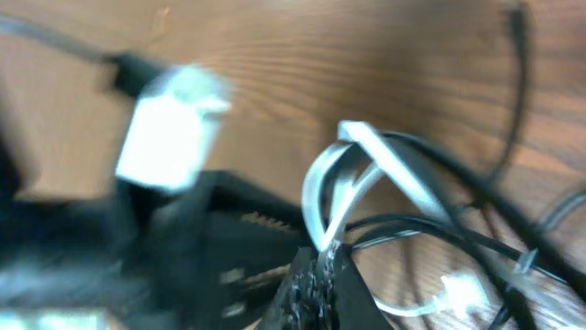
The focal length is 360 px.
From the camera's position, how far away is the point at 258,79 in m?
0.422

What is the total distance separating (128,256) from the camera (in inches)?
6.08

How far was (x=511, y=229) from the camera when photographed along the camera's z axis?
17.8 cm

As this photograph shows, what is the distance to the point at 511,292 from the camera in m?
0.173

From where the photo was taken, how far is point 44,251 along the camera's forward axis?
0.165 m

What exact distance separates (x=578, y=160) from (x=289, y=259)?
0.143 meters

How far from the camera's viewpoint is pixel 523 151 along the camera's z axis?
179 millimetres

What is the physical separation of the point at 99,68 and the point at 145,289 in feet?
2.479

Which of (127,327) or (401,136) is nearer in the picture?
(127,327)

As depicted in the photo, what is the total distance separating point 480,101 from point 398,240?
0.323 feet

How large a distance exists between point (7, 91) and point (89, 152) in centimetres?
18.0

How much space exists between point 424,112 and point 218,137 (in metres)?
0.307

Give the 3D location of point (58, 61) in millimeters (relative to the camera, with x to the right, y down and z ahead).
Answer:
(-464, -206, 726)

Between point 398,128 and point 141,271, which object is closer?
point 141,271

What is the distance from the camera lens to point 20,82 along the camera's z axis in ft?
2.308

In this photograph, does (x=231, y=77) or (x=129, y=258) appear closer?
(x=129, y=258)

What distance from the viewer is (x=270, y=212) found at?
0.193 m

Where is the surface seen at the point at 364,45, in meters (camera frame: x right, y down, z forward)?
(0.059, -0.099, 0.289)

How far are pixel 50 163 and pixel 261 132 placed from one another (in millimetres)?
595

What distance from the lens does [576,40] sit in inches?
6.58

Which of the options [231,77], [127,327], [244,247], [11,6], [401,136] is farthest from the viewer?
[11,6]

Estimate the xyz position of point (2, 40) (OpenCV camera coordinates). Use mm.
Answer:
(-531, -229, 674)

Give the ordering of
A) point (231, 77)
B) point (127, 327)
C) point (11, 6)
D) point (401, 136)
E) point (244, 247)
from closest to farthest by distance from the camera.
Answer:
point (127, 327)
point (244, 247)
point (401, 136)
point (231, 77)
point (11, 6)
